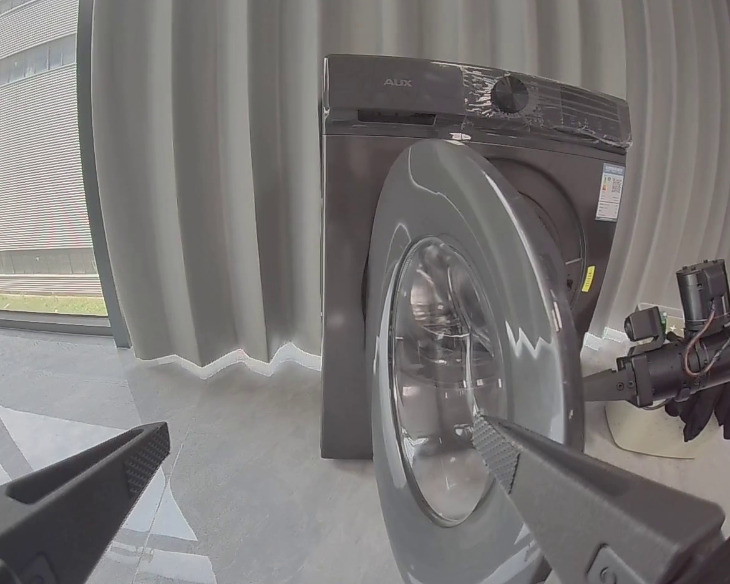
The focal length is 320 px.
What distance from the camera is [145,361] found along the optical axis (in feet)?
3.27

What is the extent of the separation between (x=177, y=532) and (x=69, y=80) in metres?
1.48

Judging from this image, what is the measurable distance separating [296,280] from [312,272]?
0.231 ft

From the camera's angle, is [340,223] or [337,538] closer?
[340,223]

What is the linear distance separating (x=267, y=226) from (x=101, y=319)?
942mm

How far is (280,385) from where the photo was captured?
1.00 meters

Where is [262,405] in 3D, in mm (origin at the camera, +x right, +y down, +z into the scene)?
(-293, 339, 903)

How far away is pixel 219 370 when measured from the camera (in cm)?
102.3

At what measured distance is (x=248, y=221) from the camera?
0.85 m

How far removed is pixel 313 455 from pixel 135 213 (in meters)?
0.85

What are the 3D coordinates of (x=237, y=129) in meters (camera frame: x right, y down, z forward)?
(-0.333, -0.435, 0.757)

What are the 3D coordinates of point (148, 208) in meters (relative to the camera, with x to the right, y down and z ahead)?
(-0.637, -0.242, 0.809)

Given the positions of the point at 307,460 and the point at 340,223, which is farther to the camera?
the point at 307,460

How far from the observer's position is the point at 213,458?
704 millimetres

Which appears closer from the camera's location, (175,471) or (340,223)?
(340,223)

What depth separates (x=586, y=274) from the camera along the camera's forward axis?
610mm

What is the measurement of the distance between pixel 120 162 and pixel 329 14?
72.7 cm

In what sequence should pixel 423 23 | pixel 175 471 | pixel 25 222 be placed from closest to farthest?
pixel 175 471, pixel 423 23, pixel 25 222

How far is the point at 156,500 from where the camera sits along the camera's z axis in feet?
1.84

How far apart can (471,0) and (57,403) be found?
69.79 inches

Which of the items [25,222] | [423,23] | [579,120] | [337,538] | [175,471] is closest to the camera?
[579,120]

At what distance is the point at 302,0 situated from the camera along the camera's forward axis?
0.65 m

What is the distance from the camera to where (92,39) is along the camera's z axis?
53.5 cm
